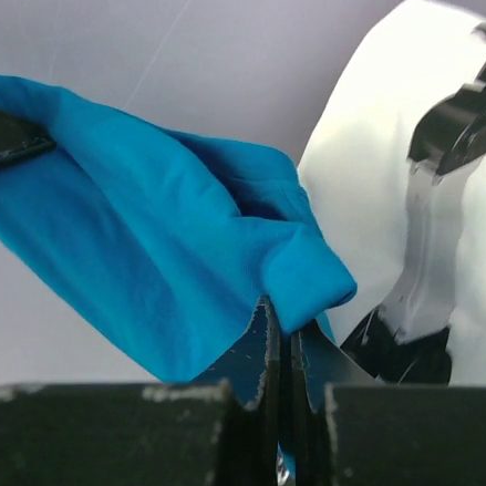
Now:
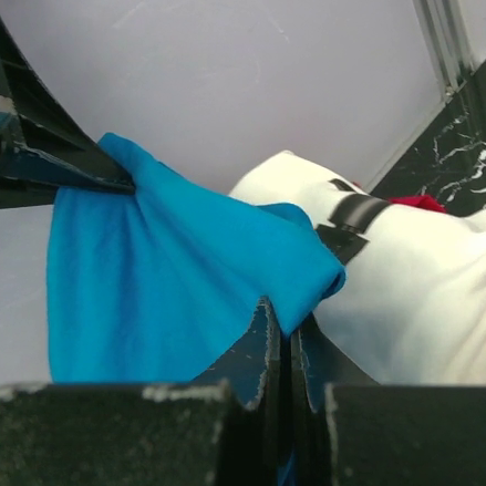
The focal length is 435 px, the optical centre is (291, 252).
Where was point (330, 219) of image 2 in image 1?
[480, 77]
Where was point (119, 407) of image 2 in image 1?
on the gripper
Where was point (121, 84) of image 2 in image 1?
out of view
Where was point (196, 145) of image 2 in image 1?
[310, 0]
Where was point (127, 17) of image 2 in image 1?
out of view
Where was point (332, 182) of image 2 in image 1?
[478, 29]
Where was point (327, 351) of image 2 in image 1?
on the gripper
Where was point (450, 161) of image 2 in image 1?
out of view
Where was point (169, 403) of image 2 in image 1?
on the gripper
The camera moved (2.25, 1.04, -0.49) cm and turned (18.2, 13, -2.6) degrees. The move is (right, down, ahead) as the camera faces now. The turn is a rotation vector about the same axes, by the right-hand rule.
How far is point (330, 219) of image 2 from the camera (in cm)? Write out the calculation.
Match in image 1: (480, 77)
Lens distortion: small
Corrected for the turn = (480, 77) rotated by (-18.2, -13, 2.6) degrees = (366, 236)
Disparity in x = 366 − 330 = 36 px
Pixels from centre = 366 − 291 = 75 px
Depth = (focal length × move right − pixels from centre × move ahead) ÷ disparity = (435 × 2.25 − 75 × (-0.49)) ÷ 36 = (978.75 − (-36.75)) ÷ 36 = 1015.5 ÷ 36 = 28.2 cm
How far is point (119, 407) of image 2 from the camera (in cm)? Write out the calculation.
Match in image 1: it moves with the camera, so can't triangulate
Estimated depth ≈ 3.3 cm
